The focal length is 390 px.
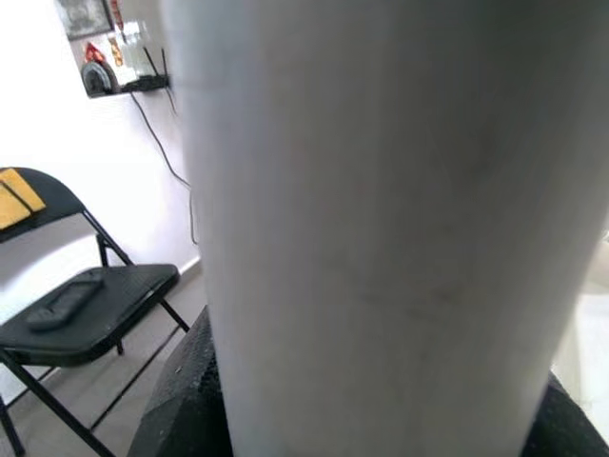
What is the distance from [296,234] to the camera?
5.1 cm

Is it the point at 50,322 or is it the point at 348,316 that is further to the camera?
the point at 50,322

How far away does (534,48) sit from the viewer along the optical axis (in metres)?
0.041

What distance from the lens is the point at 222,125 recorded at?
0.164ft

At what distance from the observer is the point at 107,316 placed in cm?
83.4

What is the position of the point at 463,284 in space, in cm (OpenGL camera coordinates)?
(2.1, -0.8, -5.0)

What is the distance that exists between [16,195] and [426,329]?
1.188 metres

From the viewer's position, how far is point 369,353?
5.5 cm

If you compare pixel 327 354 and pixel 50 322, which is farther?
pixel 50 322

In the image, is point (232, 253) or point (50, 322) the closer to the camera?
point (232, 253)

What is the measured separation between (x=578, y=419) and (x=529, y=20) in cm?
6.1

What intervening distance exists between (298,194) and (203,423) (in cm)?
4.0

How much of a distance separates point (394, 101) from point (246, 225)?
0.081 ft

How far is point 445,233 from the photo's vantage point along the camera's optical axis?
4.8cm

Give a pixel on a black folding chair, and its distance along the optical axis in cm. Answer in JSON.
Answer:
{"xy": [86, 315], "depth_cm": 85.2}

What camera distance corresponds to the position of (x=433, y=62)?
0.136ft

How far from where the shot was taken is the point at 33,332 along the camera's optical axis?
0.842 m

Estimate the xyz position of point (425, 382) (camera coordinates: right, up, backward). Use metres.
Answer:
(0.018, -0.023, -0.056)
